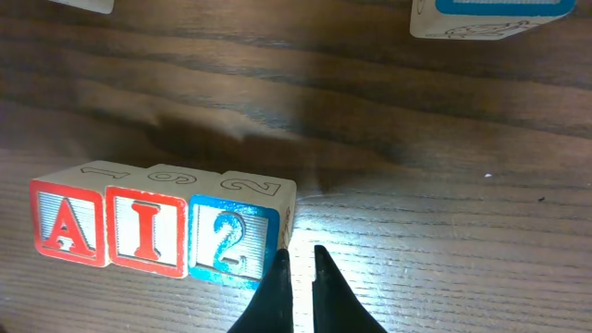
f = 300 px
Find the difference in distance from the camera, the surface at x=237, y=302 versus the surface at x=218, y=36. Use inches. 1.0 in
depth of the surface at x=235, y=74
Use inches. 4.4 in
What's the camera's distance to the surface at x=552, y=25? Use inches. 3.6 in
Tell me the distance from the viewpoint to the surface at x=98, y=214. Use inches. 3.9 in
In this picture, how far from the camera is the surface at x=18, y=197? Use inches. 5.6 in
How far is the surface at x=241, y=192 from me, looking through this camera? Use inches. 3.9 in
